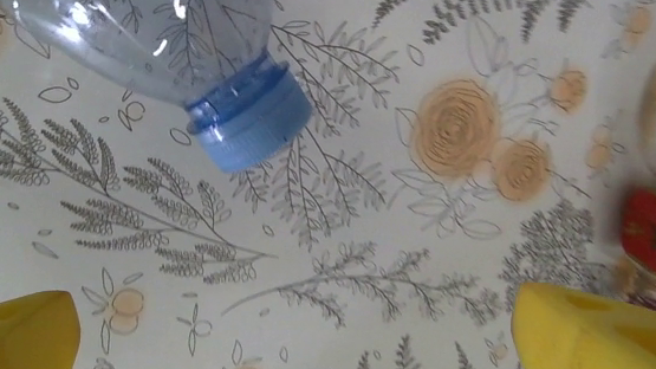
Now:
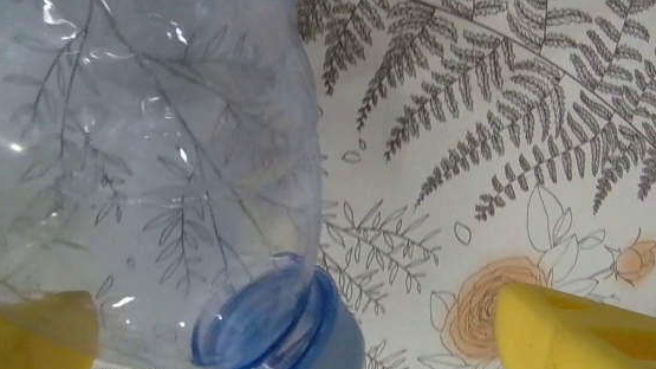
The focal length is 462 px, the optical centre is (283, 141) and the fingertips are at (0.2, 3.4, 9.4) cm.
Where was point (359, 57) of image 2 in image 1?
out of view
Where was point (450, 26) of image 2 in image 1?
out of view
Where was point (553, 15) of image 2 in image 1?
out of view
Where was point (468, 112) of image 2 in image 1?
out of view
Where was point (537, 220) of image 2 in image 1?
[477, 47]
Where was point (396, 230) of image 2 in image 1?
[360, 49]
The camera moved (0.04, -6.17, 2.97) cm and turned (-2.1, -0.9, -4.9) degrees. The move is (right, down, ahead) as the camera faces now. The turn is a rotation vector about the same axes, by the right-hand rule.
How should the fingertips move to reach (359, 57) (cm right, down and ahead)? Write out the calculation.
In image 1: out of view, so can't triangulate
Depth ≈ 11.5 cm
Right of the camera = (x - centre x) × depth / focal length = (359 - 283) × 11.5 / 462 = 1.9 cm
Down from the camera = (y - centre y) × depth / focal length = (57 - 141) × 11.5 / 462 = -2.1 cm
Offset = (right, down, depth) - fingertips = (1.9, -2.1, 11.5) - (0.2, 3.4, 9.4) = (1.7, -5.5, 2.1) cm
Between the fingers? no
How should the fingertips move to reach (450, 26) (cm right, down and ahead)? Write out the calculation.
In image 1: out of view, so can't triangulate
Depth ≈ 11.9 cm
Right of the camera = (x - centre x) × depth / focal length = (450 - 283) × 11.9 / 462 = 4.3 cm
Down from the camera = (y - centre y) × depth / focal length = (26 - 141) × 11.9 / 462 = -3.0 cm
Offset = (right, down, depth) - fingertips = (4.3, -3.0, 11.9) - (0.2, 3.4, 9.4) = (4.1, -6.4, 2.5) cm
Between the fingers? no
